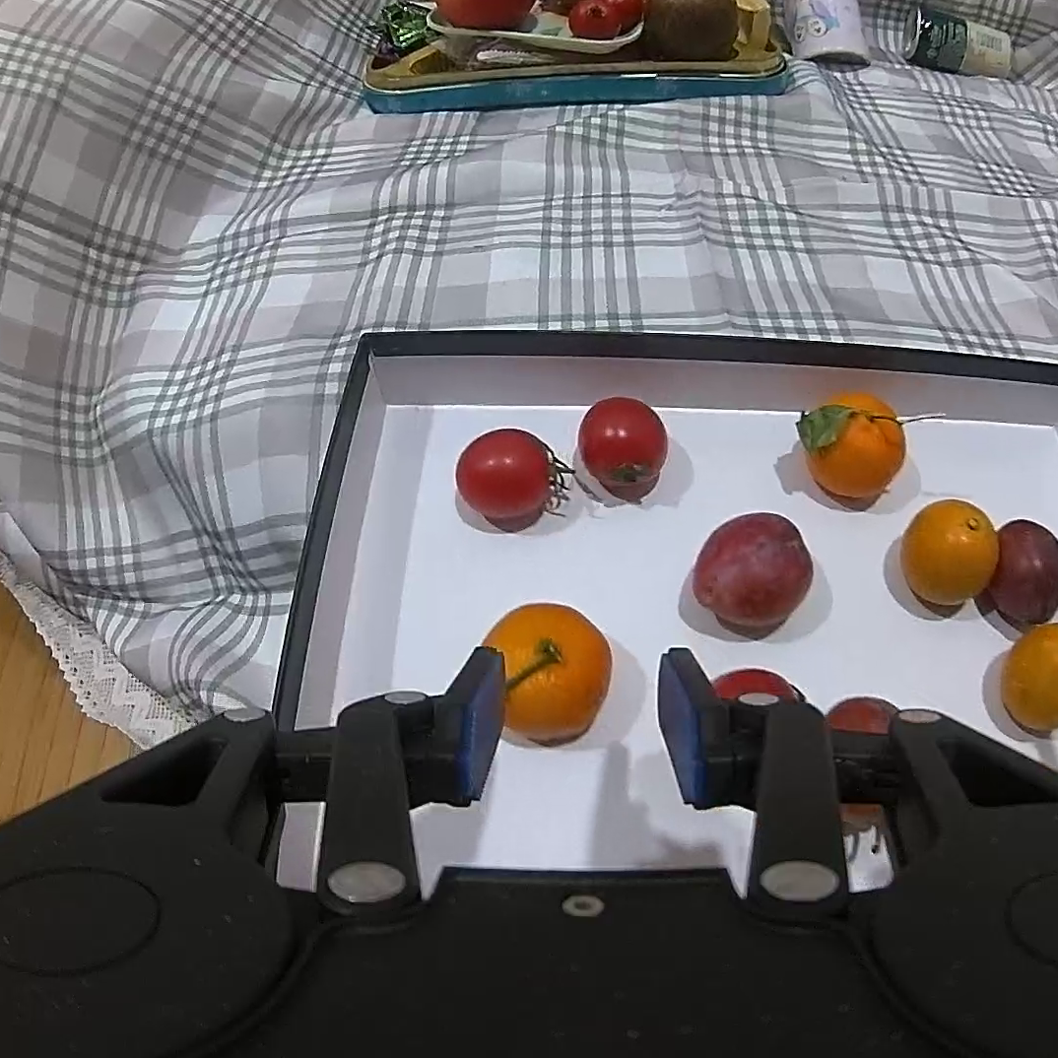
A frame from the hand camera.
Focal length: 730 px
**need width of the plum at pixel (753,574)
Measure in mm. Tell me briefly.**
The plum at pixel (753,574) is approximately 39 mm in width.

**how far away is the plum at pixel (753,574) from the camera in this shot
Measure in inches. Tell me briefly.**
In camera coordinates, the plum at pixel (753,574) has a depth of 9.3 in.

